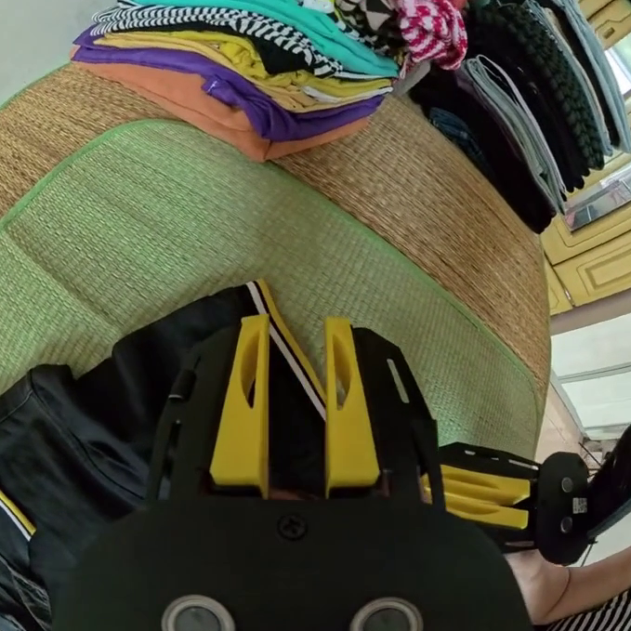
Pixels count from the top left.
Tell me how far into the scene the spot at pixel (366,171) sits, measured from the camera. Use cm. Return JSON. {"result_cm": 28.6}
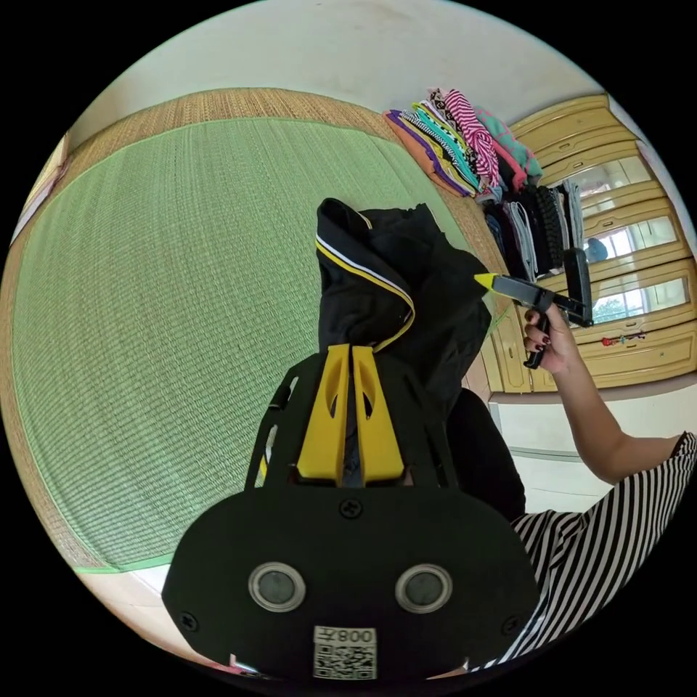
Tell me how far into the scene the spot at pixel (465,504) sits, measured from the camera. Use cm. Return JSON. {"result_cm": 4.5}
